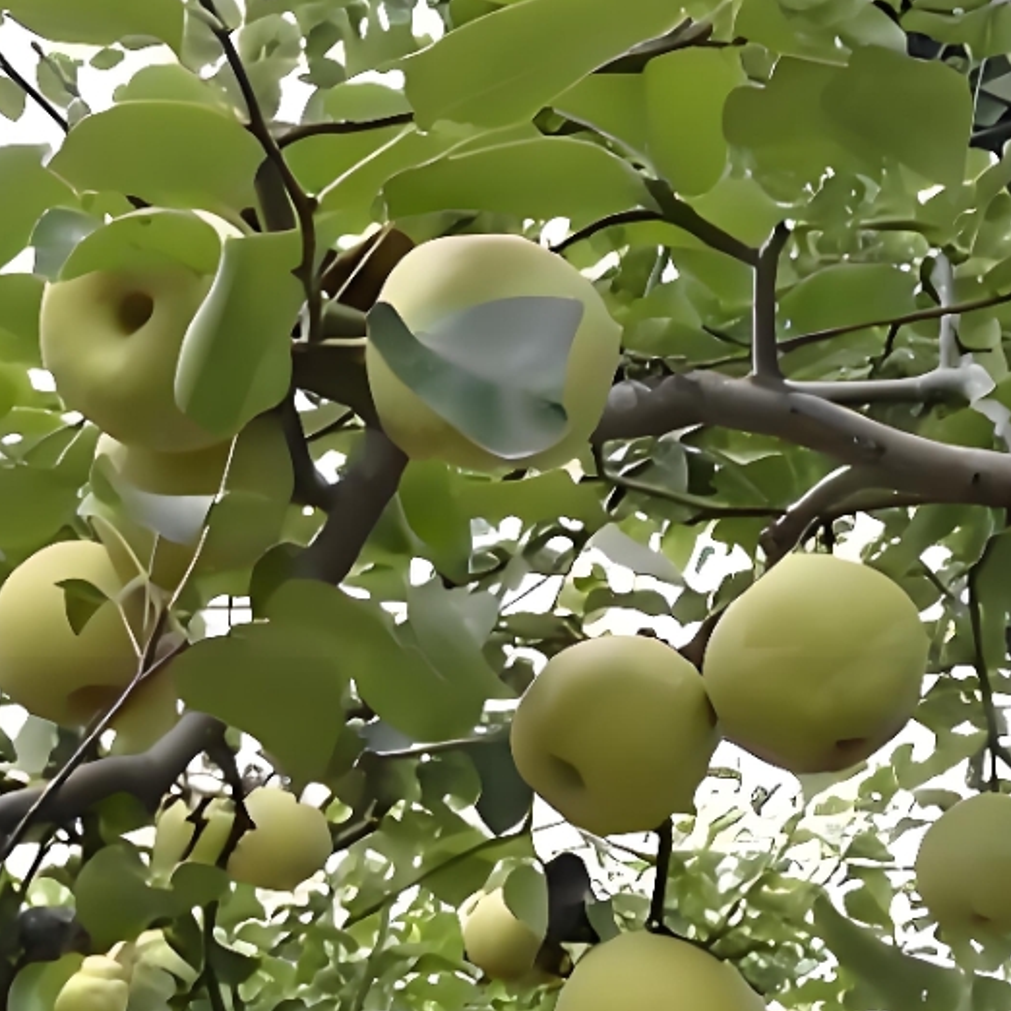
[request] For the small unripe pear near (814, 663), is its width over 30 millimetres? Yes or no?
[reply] yes
